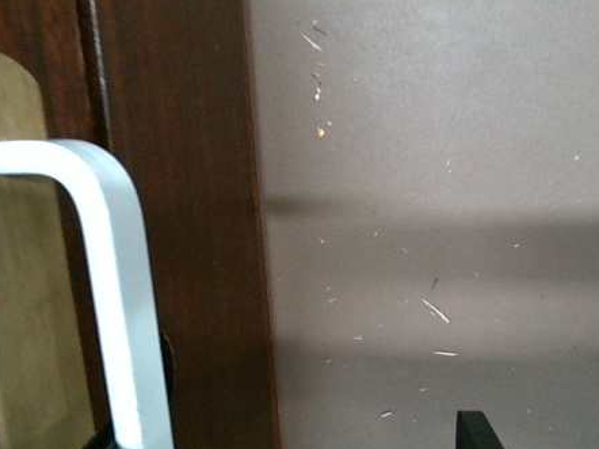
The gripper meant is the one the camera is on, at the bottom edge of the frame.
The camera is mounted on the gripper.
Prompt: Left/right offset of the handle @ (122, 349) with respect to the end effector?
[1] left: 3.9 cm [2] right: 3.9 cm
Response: [1] left: 3.9 cm

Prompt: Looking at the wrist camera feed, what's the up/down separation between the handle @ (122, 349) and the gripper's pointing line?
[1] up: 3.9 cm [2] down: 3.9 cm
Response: [1] up: 3.9 cm

